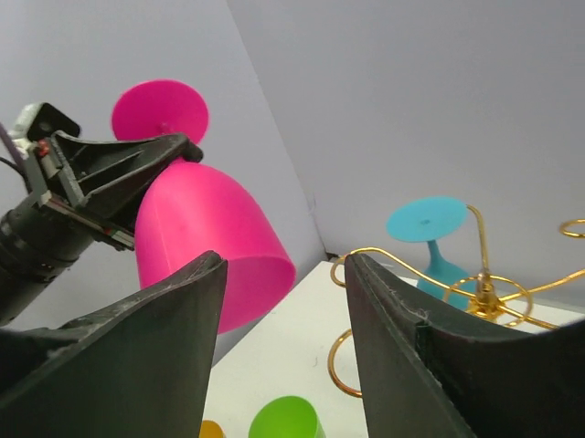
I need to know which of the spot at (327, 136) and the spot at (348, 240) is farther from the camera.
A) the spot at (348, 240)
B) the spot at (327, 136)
A) the spot at (348, 240)
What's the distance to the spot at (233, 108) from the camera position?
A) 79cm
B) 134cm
A) 79cm
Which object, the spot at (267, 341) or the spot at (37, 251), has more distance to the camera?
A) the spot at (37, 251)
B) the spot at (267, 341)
B) the spot at (267, 341)
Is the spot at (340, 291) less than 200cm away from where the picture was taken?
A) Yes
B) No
A) Yes
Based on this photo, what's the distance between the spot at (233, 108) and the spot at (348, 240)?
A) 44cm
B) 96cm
A) 44cm
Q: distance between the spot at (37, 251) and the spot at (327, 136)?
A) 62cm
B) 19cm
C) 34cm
A) 62cm
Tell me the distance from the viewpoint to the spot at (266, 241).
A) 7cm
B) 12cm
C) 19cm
C) 19cm
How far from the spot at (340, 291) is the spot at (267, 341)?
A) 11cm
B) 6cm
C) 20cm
C) 20cm
